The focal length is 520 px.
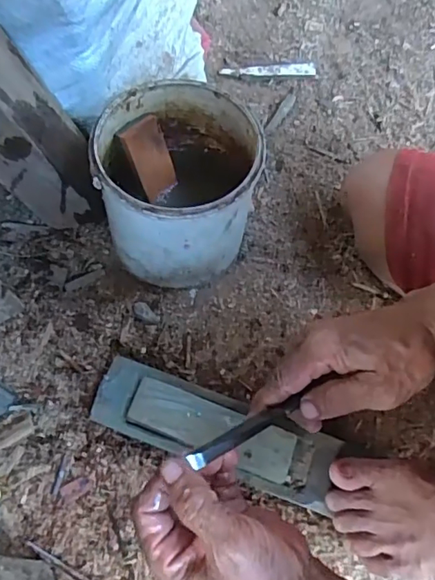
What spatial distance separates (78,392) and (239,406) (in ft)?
0.615

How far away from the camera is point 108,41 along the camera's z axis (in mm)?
567

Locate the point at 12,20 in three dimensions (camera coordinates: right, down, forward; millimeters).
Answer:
(-199, -260, 480)

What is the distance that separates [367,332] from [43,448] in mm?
379

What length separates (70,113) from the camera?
1.992ft

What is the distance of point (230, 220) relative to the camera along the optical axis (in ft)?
1.807

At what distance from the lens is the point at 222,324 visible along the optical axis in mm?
646

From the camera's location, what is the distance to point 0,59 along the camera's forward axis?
476 millimetres

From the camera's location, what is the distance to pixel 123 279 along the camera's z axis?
0.659 metres

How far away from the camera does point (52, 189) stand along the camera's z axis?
0.595 m

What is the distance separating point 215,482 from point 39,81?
17.12 inches

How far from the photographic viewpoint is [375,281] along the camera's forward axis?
2.234 feet

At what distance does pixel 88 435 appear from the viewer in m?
0.583

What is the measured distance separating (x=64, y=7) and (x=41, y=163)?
0.160m

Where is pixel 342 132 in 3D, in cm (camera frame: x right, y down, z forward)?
(18.5, -23.7, 78.3)

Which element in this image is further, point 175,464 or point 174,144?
point 174,144

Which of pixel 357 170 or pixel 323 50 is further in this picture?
pixel 323 50

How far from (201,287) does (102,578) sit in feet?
1.099

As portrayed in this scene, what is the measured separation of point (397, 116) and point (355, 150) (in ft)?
0.332

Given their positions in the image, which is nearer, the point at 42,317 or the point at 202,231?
the point at 202,231

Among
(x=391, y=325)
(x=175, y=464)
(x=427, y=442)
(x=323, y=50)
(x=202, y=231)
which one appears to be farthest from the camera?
(x=323, y=50)

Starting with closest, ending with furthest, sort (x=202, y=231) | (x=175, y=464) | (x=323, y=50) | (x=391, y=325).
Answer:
(x=175, y=464) → (x=391, y=325) → (x=202, y=231) → (x=323, y=50)

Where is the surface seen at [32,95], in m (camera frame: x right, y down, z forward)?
(-0.193, -0.203, 0.523)
